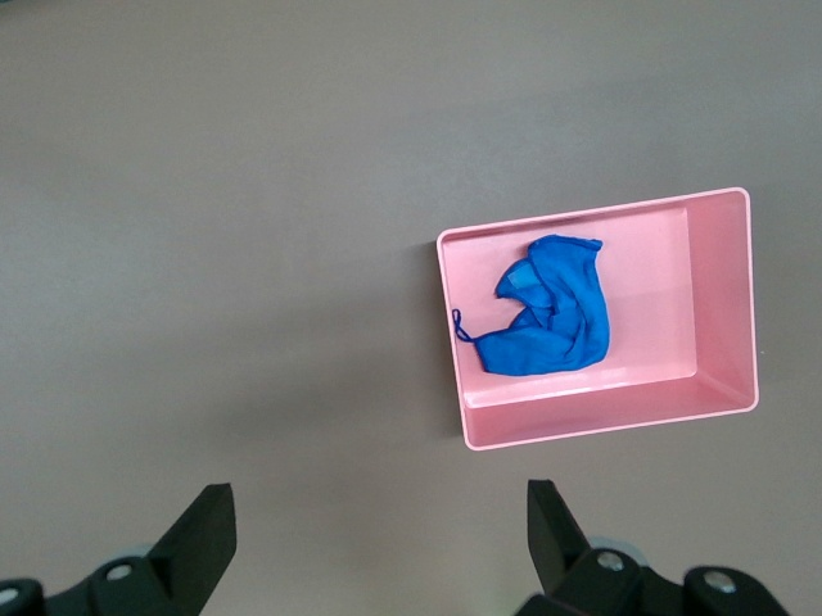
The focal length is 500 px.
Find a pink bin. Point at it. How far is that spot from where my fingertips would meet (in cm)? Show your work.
Where the fingertips would meet: pixel (381, 490), depth ≈ 16.4 cm
Pink bin: pixel (674, 270), depth ≈ 61.3 cm
Forward = object depth - fingertip depth = 61.3 - 16.4 = 44.9 cm
Right of the fingertips ≈ 33.4 cm
Down from the fingertips ≈ -10.9 cm
Straight-line distance = sqrt(forward^2 + right^2 + down^2) = sqrt(44.9^2 + 33.4^2 + (-10.9)^2) = 57.0 cm
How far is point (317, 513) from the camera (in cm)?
67.3
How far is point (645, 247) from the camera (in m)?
0.61
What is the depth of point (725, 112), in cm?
58.0
